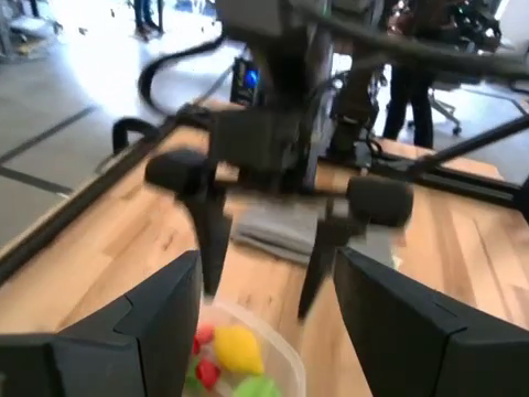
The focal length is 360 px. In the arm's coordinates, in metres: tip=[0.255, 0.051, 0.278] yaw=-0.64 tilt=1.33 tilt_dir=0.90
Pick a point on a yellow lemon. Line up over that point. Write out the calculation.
Yellow lemon: pixel (237, 351)
Spot straight below the gripper: below the image
Gap right in the image ~ 0.025 m
Gap up in the image ~ 0.130 m
Image right, in the arm's axes = (cos(yaw), sin(yaw)) = (cos(-0.64), sin(-0.64)) = (0.802, -0.597)
Image up, in the arm's axes = (-sin(yaw), cos(yaw)) = (0.597, 0.802)
Move = gap right * image right + gap up * image up = 0.025 * (0.802, -0.597) + 0.130 * (0.597, 0.802) = (0.098, 0.089) m
Target = tip + move = (0.255, 0.051) + (0.098, 0.089) = (0.353, 0.140) m
Length of the move = sqrt(0.098**2 + 0.089**2) = 0.132 m
Lined up before the move (within 0.02 m)? 0.132 >= 0.02, so no
